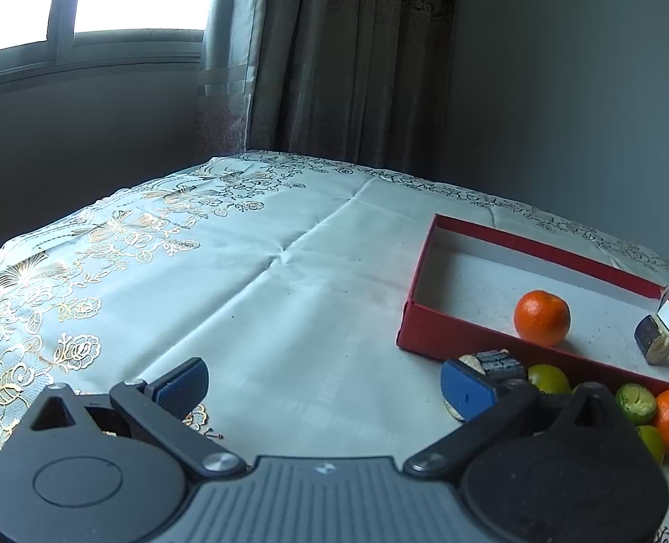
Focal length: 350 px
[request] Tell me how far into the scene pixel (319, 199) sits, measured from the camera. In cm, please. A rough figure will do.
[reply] Around 46 cm.
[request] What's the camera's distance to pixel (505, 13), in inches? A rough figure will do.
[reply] That's 36 in.
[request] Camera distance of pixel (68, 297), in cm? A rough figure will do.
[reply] Roughly 21 cm from the viewpoint.
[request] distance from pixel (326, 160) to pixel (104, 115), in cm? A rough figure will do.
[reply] Estimated: 52 cm.
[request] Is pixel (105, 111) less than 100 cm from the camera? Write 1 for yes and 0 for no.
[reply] 1
